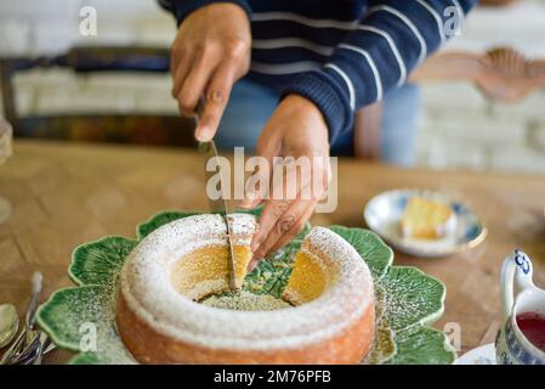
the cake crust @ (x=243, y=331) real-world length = 22 centimeters
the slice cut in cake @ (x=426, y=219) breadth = 5 centimeters
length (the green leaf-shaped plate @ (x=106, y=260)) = 36 centimeters
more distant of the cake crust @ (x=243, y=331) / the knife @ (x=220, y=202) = the knife
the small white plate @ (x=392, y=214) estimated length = 15 centimeters
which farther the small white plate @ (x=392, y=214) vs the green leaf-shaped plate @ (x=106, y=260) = the small white plate
